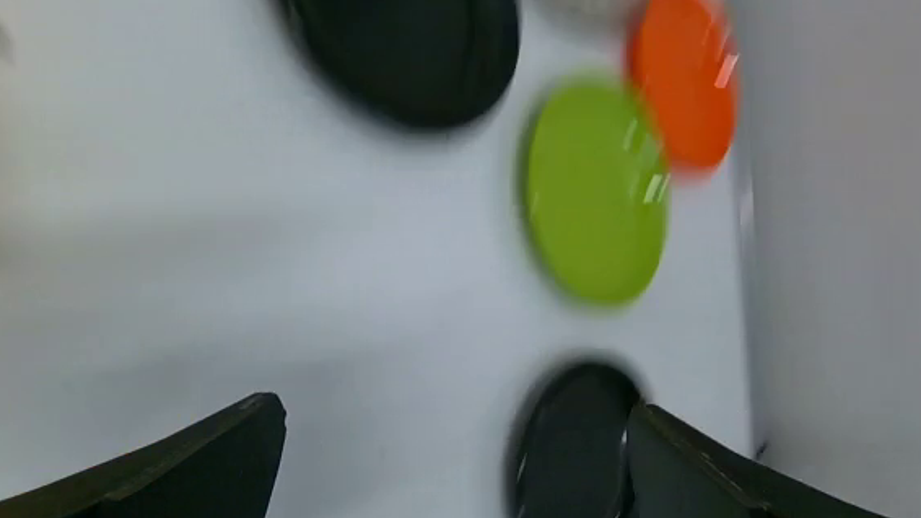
Vertical direction in the photo, the black plate at (x=399, y=21) to the lime green round plastic plate at (x=597, y=173): down.
Best lateral move for the gripper to clear the black plate at (x=399, y=21): right.
The gripper is, relative to the lime green round plastic plate at (x=597, y=173) in this image, on the left.
